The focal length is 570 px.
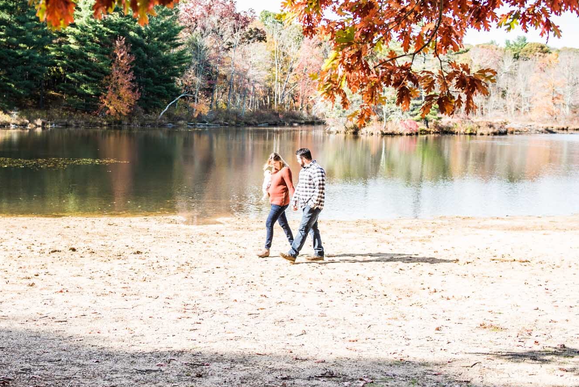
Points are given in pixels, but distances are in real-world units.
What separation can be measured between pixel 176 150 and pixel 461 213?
66.7 feet

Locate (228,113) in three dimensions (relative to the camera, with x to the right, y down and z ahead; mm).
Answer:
(-7196, -9444, 66841)

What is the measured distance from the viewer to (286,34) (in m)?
76.0

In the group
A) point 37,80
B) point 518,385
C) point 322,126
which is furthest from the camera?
point 322,126

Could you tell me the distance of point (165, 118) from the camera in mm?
59508

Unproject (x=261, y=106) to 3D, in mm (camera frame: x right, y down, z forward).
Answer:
(-3875, -12034, 78280)

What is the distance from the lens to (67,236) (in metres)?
11.4

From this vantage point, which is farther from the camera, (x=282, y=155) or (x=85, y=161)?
(x=282, y=155)

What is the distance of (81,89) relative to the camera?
5451cm

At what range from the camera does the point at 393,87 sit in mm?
4858

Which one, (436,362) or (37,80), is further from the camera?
(37,80)

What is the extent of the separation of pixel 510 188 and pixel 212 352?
22.0 metres

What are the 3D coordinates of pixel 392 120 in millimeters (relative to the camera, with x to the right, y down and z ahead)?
(10475, -7504, 59729)

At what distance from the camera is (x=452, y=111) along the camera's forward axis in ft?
16.4

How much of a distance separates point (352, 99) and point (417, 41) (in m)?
53.6

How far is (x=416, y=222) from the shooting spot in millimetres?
16208

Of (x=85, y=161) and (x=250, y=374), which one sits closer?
(x=250, y=374)

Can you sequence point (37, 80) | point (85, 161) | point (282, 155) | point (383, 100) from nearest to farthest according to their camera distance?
point (383, 100) < point (85, 161) < point (282, 155) < point (37, 80)

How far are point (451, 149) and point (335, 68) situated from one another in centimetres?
3973

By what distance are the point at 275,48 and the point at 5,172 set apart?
2271 inches

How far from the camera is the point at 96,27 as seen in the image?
2140 inches

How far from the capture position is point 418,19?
5.37m

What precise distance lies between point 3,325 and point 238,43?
239ft
